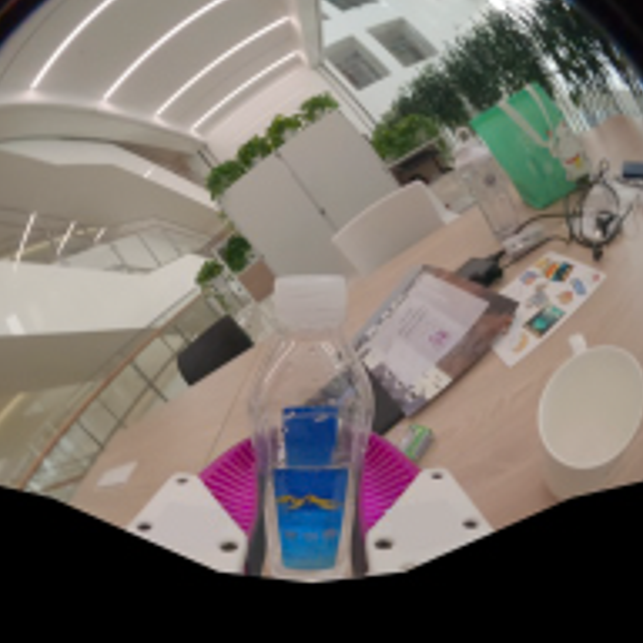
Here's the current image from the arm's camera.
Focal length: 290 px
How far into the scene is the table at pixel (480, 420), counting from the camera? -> 0.26 m
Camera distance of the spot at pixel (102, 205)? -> 3.70 m
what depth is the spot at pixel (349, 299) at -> 0.84 m
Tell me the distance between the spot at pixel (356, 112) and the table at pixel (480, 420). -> 7.49 m
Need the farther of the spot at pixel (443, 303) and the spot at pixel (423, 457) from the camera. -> the spot at pixel (443, 303)
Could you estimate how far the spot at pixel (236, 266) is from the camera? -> 3.01 m
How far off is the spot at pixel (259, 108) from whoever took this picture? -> 5.89 m
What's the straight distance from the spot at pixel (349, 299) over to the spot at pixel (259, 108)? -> 7.55 m
